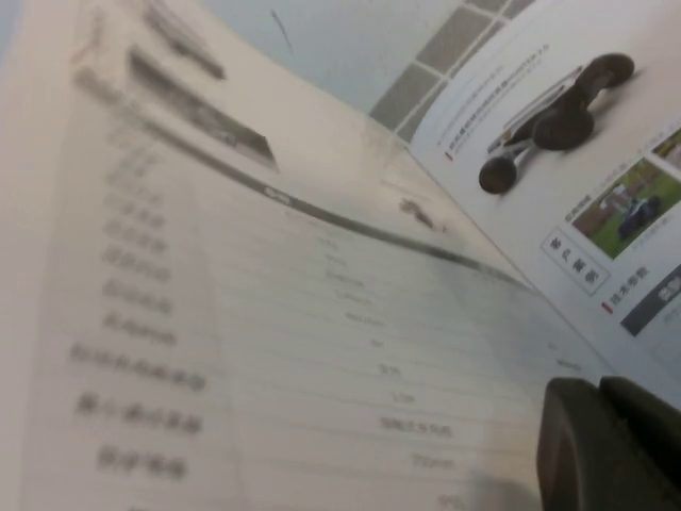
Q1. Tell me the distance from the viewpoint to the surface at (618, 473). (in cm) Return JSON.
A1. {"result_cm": 8.0}

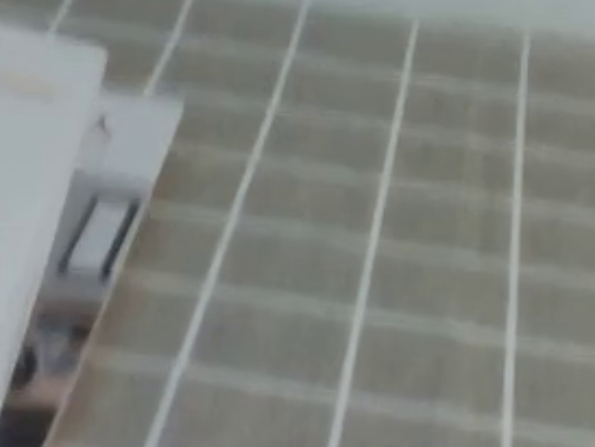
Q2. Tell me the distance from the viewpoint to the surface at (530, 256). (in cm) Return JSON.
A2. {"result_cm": 53.6}

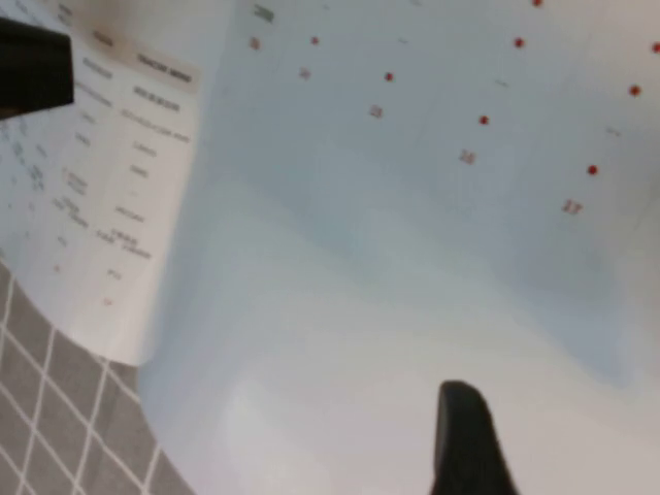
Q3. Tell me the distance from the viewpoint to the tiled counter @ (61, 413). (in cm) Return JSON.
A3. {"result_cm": 35.2}

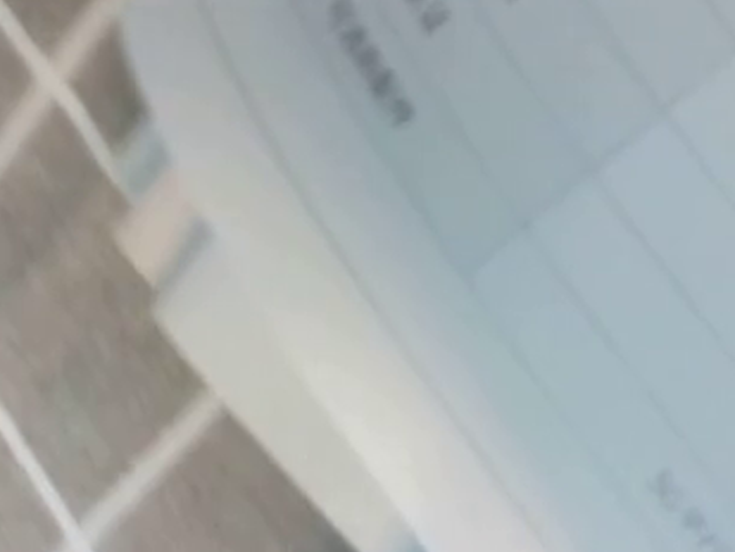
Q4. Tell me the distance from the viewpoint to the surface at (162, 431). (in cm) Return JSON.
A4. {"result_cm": 17.9}

